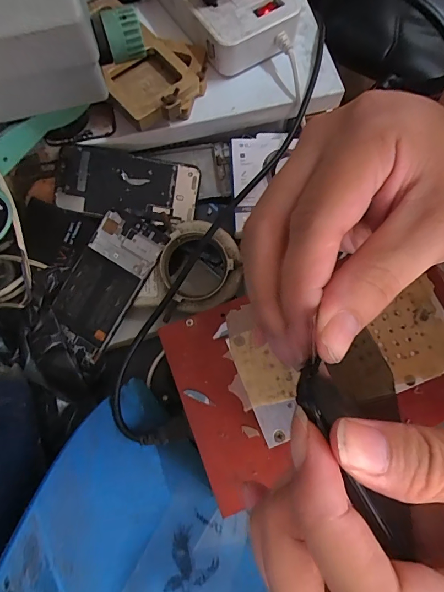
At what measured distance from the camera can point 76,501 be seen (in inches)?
10.60

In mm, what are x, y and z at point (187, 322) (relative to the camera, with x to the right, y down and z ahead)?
(-31, 24, 328)

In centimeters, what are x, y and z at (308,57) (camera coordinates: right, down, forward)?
(9.7, -26.7, 41.3)

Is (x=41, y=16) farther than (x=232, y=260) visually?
No

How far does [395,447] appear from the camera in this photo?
0.12 meters

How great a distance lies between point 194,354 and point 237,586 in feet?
0.64

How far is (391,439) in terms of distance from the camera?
0.12 meters

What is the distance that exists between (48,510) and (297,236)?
228mm

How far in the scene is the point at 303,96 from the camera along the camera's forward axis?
0.39m

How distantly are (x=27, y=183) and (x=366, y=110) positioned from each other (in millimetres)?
378

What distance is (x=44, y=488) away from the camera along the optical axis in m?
0.24

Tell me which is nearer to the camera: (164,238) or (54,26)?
(54,26)

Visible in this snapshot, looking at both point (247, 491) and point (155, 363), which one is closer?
point (247, 491)

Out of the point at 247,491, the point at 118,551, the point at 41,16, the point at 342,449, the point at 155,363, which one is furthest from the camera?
the point at 155,363

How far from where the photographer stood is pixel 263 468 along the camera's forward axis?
0.29 m

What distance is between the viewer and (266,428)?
25.3cm

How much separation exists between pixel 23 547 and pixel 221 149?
0.40m

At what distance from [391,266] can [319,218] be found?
32 millimetres

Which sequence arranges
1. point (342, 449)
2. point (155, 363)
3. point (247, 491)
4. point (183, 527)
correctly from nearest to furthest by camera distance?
point (342, 449), point (247, 491), point (183, 527), point (155, 363)

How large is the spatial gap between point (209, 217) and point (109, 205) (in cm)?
10.7

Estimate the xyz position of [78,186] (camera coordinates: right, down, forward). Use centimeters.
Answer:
(-15.1, -11.5, 38.8)

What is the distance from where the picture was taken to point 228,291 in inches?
14.50

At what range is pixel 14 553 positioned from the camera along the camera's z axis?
0.20 metres
